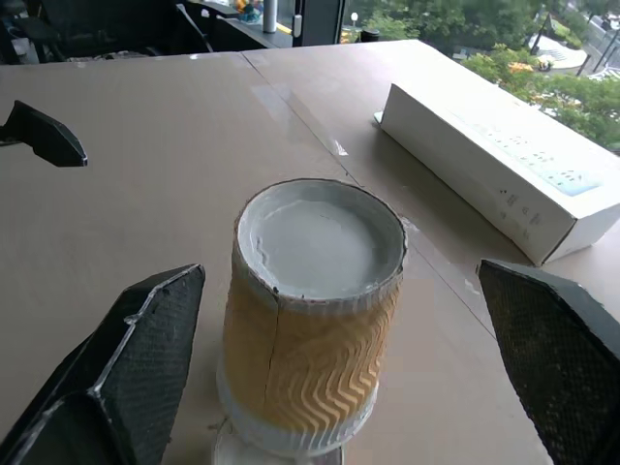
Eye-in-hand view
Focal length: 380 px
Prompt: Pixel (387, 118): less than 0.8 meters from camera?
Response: Yes

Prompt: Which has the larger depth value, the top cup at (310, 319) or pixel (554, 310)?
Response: top cup at (310, 319)

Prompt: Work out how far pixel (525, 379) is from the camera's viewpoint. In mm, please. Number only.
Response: 80

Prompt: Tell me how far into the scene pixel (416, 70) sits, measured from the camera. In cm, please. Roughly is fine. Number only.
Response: 66

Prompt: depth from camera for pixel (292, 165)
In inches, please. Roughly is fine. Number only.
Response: 17

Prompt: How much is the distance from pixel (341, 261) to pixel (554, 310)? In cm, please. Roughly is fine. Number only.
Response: 5

